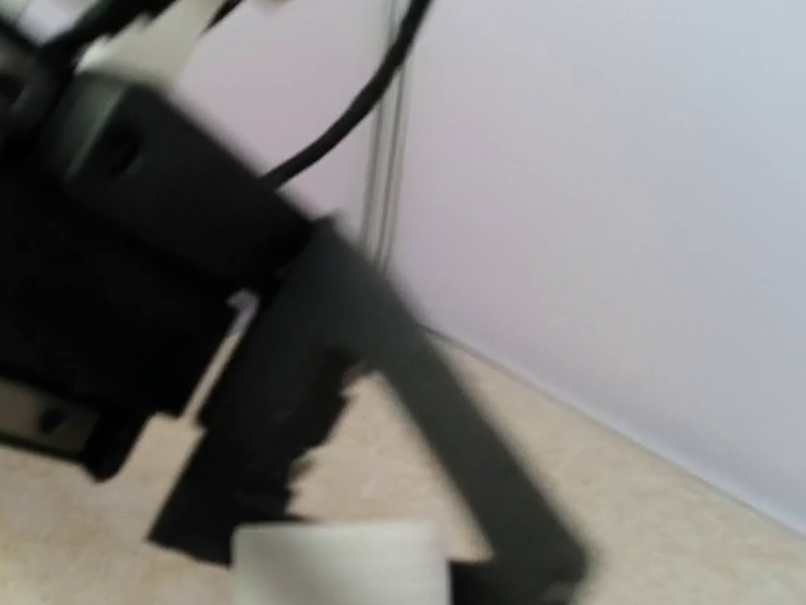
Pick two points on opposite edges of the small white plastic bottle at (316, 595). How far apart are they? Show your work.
True span ≈ 2.5 cm
Edges: (233, 595), (451, 595)
Span in the image = 451 − 233 = 218 px
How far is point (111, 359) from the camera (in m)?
0.12
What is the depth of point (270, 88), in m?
0.79
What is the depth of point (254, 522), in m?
0.13
